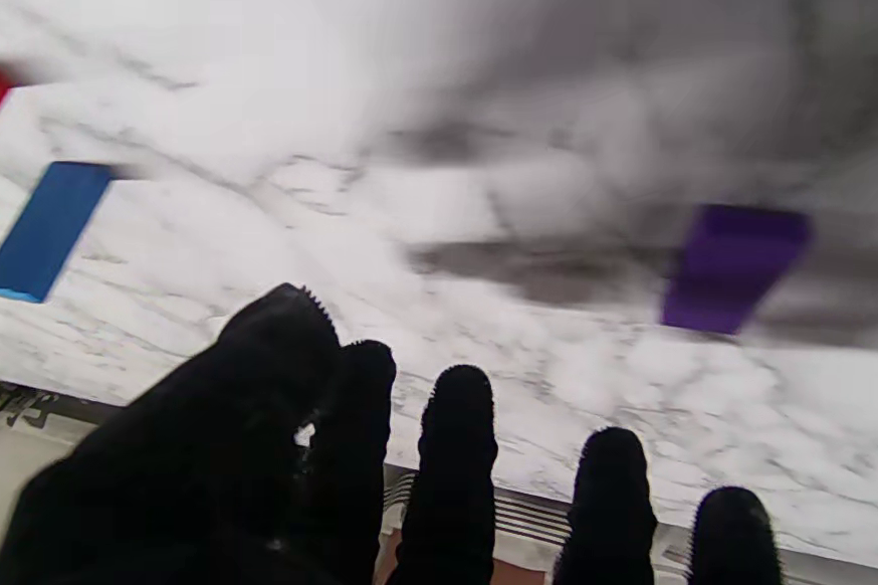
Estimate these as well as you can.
(1) The length of the blue domino at [21, 274] is what? Answer in meters. No need to be exact. Number only.
Solution: 0.04
(2) Which is at less depth: the purple domino at [744, 244] or the blue domino at [21, 274]?
Solution: purple domino
(3) How far should the jaws open to grab the blue domino at [21, 274]? Answer in meters. No need to be exact. Number only.
Solution: 0.02
(4) Estimate the distance that separates the blue domino at [21, 274] and the purple domino at [744, 244]. Answer in meters. No need to be exact. Number only.
Solution: 0.18
